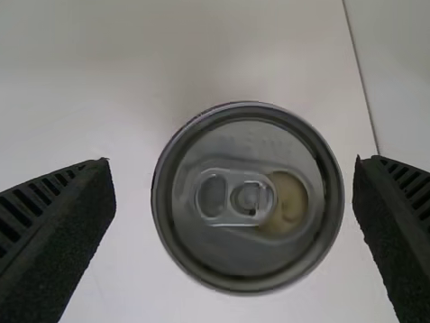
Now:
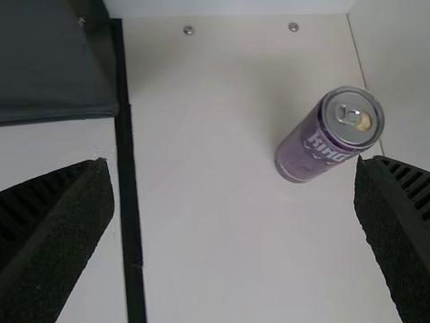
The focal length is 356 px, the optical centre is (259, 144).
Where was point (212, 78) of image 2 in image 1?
[58, 38]
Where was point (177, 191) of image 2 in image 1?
hidden
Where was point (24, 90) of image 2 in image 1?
out of view
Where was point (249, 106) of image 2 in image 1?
[133, 84]
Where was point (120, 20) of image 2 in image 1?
out of view
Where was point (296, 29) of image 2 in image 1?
out of view
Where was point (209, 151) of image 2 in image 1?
hidden
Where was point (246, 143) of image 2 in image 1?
[132, 154]
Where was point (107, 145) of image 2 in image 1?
out of view
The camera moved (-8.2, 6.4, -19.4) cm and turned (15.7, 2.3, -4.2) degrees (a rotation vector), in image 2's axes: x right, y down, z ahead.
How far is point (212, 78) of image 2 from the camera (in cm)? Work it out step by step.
In image 1: (58, 38)
Lens distortion: small
Corrected for the turn = (58, 38) rotated by (-15.7, -2.3, 4.2) degrees = (53, 123)
Parallax in x = 53 - 212 = -159 px
Pixels from centre = 53 - 259 = -206 px
Depth = (focal length · move right - pixels from centre · move ahead) / parallax = (356 · (-8.2) - (-206) · (-19.4)) / (-159) = (-2919.2 - 3996.4) / (-159) = -6915.6 / (-159) = 43.5 cm
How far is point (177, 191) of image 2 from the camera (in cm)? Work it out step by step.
In image 1: hidden, so can't triangulate
Estimated depth ≈ 38.8 cm
